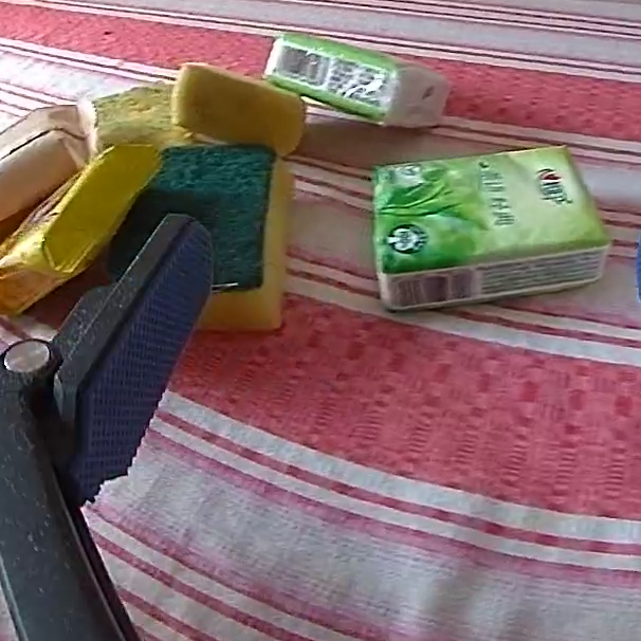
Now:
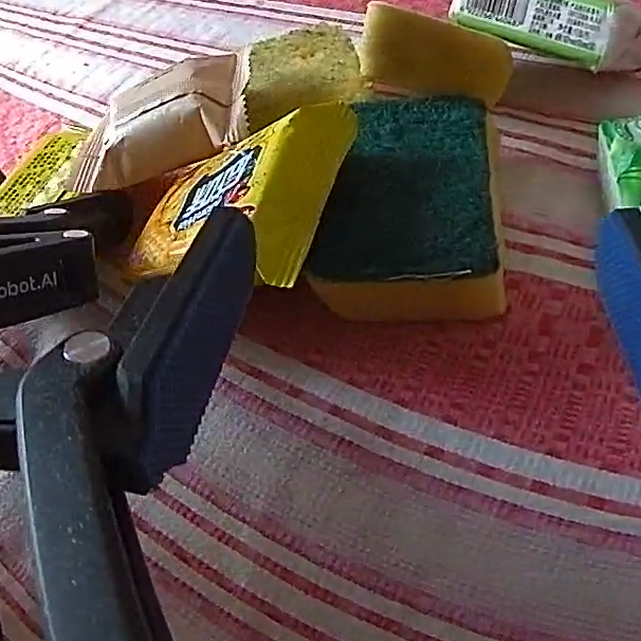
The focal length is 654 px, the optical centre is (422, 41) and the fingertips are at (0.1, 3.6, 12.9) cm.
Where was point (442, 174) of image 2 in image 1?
[226, 206]
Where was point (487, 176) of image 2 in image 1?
[264, 209]
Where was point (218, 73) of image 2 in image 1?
[66, 119]
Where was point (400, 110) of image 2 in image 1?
[204, 155]
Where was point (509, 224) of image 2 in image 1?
[294, 255]
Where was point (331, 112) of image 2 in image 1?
[142, 153]
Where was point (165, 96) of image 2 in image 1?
[24, 139]
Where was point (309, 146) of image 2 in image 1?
[112, 179]
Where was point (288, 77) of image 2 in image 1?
[124, 127]
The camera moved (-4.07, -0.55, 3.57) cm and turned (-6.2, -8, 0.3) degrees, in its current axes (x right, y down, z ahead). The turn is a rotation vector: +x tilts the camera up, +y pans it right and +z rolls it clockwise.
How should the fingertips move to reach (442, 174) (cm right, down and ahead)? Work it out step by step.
In image 1: (226, 206)
Lens distortion: too large to triangulate
Depth ≈ 18.0 cm
Right of the camera = (x − centre x) × depth / focal length = (442 − 422) × 18.0 / 654 = 0.6 cm
Down from the camera = (y − centre y) × depth / focal length = (174 − 41) × 18.0 / 654 = 3.7 cm
Offset = (right, down, depth) − fingertips = (0.6, 3.7, 18.0) − (0.1, 3.6, 12.9) = (0.5, 0.1, 5.1) cm
If I closed now, would that point be between the fingertips? no
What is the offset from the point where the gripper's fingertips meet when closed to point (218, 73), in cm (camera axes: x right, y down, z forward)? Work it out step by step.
In image 1: (66, 119)
Lens distortion: too large to triangulate
Depth ≈ 21.5 cm
Right of the camera ≈ -7.0 cm
Down from the camera ≈ 1.1 cm
Offset = (right, down, depth) − fingertips = (-7.0, 1.1, 21.5) − (0.1, 3.6, 12.9) = (-7.1, -2.5, 8.6) cm
If I closed now, would that point be between the fingertips? no
